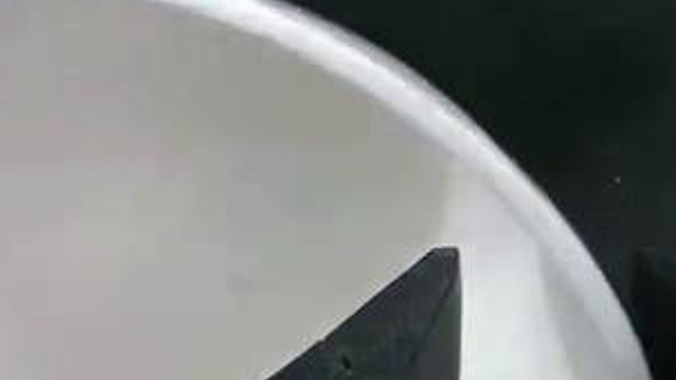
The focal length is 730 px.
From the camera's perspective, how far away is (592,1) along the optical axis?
137 mm

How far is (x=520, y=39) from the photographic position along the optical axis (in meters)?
0.143

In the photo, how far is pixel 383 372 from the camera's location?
69 mm

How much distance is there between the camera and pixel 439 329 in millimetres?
83

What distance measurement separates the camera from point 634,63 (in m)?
0.141

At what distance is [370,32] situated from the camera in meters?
0.148

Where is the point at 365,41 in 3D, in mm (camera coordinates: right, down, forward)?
(6, -30, 149)

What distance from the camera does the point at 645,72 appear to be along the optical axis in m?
0.141

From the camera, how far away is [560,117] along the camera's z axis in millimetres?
148

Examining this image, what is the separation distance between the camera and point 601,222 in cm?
15.6
